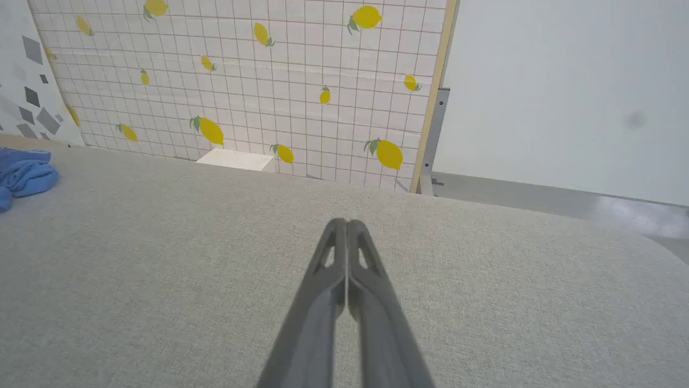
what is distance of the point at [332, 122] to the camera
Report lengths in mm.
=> 927 millimetres
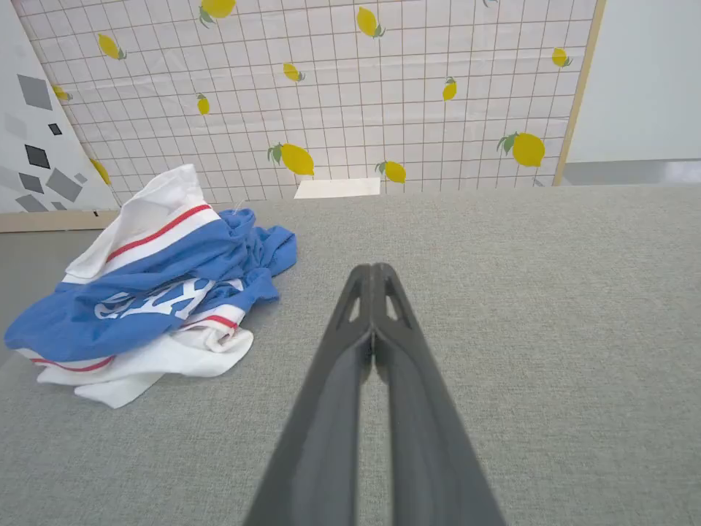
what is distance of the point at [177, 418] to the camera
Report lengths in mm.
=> 230 millimetres
